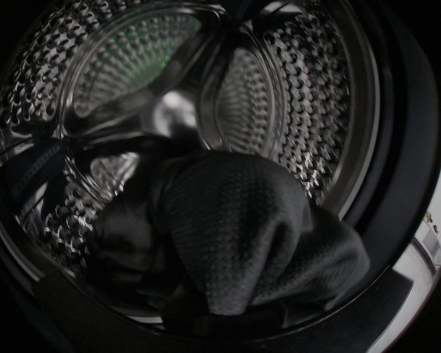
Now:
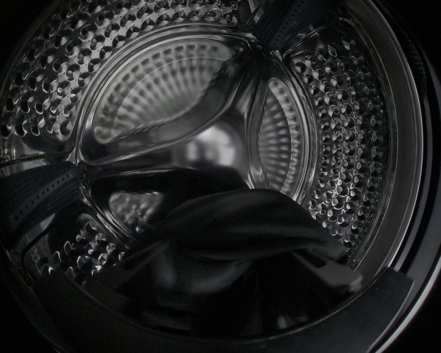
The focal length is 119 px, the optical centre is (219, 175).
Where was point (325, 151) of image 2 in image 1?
[292, 122]
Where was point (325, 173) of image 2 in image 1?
[290, 142]
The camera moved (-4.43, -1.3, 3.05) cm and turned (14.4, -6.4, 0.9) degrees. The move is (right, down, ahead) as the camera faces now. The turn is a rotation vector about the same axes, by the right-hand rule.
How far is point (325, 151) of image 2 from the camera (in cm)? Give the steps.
Match in image 1: (292, 122)
Lens distortion: too large to triangulate
Estimated depth ≈ 21.4 cm
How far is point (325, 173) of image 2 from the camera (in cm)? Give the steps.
Match in image 1: (290, 142)
Lens distortion: too large to triangulate
Estimated depth ≈ 21.4 cm
